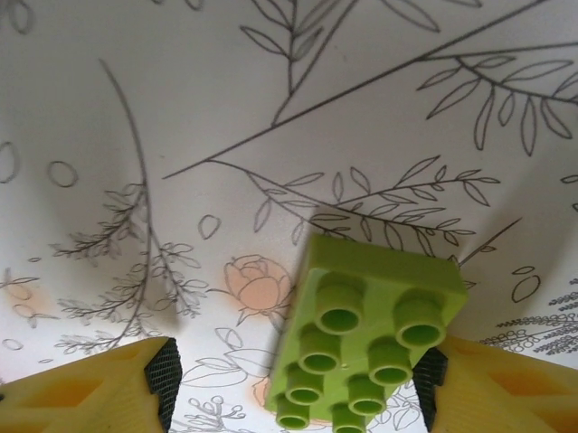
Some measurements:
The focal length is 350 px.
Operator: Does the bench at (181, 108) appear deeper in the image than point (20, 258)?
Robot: no
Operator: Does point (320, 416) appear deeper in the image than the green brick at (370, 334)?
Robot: yes
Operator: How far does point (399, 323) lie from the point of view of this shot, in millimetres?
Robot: 67 millimetres
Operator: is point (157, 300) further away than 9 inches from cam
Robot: no
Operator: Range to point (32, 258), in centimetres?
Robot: 8.6 centimetres
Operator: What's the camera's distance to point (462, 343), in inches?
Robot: 3.2 inches
